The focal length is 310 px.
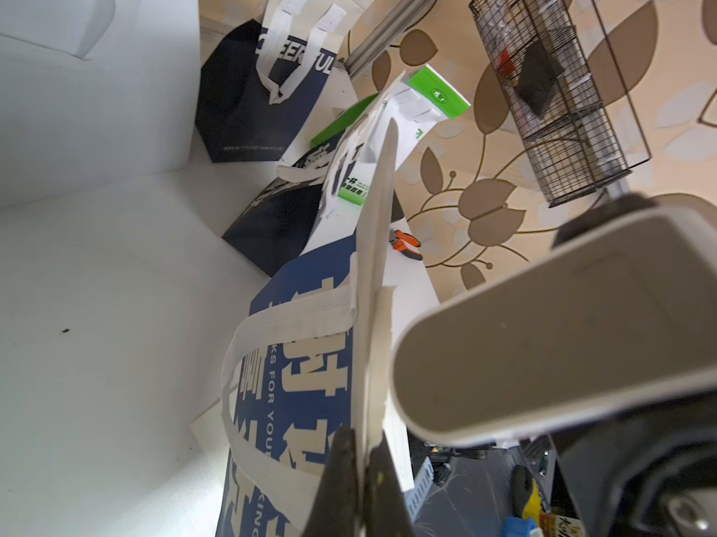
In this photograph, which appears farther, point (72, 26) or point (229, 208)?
point (229, 208)

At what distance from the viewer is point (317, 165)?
0.357m

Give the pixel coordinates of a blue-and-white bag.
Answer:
(301,376)

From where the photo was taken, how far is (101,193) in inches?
13.10

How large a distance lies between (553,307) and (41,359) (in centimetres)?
37.8

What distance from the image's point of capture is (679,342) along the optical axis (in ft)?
0.143

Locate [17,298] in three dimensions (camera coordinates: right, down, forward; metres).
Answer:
(-0.292, 0.024, 0.266)

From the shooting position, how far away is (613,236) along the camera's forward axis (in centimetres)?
5.3

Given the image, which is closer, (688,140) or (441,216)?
(688,140)

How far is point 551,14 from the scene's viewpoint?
548mm

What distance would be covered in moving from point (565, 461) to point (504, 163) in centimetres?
71.9

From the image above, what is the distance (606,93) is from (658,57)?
7.6 cm

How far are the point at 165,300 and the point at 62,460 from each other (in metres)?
0.149

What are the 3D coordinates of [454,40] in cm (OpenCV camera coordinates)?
(21.4, -47.6, 68.8)

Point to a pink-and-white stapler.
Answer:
(589, 326)

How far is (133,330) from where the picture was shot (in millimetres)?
317

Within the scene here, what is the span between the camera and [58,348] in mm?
275

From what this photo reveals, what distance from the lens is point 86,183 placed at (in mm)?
319

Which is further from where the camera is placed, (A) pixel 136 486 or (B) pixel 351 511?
(A) pixel 136 486
